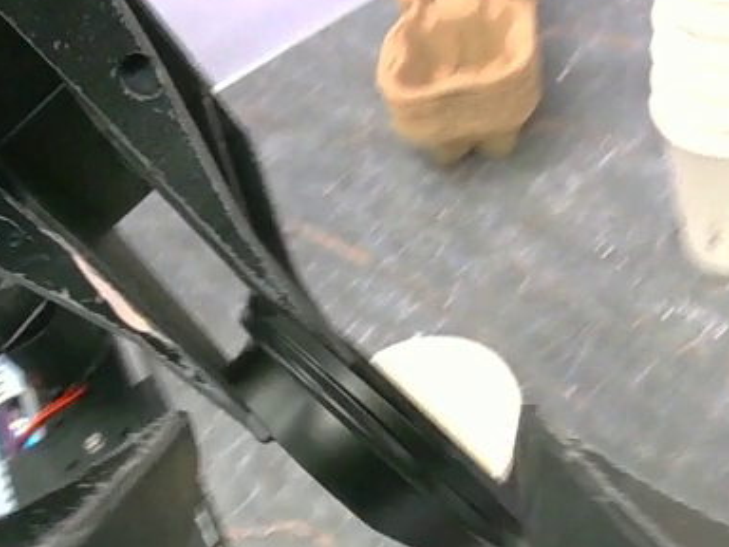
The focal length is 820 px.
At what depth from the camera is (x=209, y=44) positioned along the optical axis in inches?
33.02

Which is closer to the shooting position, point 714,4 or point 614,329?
point 714,4

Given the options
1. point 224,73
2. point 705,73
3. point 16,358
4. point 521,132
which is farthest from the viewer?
point 224,73

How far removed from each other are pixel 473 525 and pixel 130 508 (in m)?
0.08

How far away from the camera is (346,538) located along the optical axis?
0.45m

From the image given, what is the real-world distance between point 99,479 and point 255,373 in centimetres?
7.4

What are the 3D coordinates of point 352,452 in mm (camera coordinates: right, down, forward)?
(-2, 36, 161)

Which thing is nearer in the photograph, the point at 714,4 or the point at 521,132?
the point at 714,4

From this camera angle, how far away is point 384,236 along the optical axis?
23.18 inches

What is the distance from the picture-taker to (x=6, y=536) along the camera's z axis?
88 millimetres

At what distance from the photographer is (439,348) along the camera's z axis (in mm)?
374

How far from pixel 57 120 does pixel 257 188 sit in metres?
0.05

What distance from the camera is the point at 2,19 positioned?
168 mm

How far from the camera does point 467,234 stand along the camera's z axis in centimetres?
56.4

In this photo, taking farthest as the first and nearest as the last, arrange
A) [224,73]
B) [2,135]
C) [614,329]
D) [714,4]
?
[224,73] > [614,329] > [714,4] > [2,135]

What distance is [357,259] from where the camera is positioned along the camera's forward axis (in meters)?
0.58

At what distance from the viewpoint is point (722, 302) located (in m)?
0.47

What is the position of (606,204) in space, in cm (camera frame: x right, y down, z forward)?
(15.9, -4.5, 54.4)

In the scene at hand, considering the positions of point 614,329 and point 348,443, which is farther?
point 614,329

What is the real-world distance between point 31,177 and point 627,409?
0.35 m

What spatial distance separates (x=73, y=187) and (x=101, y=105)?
47 millimetres

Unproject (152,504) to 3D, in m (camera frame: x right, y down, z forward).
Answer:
(-0.031, 0.034, 0.118)

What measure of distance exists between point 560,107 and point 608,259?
0.15 meters
